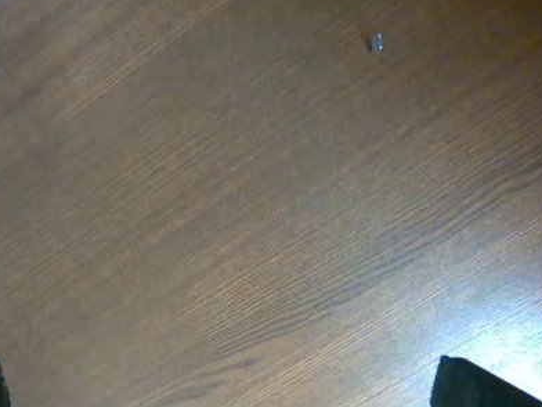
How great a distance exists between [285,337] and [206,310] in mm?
71

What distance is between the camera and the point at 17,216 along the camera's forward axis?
39.4cm

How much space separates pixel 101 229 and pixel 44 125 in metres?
0.111

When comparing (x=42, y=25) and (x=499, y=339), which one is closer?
(x=499, y=339)

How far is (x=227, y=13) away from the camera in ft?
1.301

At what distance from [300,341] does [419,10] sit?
0.295m

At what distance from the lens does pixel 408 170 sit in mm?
385

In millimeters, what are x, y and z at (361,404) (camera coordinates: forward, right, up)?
(377, 74, -167)

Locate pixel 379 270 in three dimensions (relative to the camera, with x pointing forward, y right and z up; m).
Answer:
(0.382, 0.089, -0.056)

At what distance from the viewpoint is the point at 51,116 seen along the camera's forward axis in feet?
1.303

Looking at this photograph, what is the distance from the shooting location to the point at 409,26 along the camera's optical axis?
1.283 feet

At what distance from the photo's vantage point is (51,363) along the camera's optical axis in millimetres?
386

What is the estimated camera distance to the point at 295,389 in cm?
37.9

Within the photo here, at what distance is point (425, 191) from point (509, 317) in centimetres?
12.0

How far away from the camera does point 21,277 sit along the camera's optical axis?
0.391 metres

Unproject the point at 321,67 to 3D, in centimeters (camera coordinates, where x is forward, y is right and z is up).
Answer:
(39.2, 4.2, 11.6)

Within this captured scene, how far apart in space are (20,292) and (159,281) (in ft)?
0.440

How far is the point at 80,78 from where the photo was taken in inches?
15.67

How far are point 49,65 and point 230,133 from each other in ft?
0.602

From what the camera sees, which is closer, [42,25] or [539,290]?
[539,290]
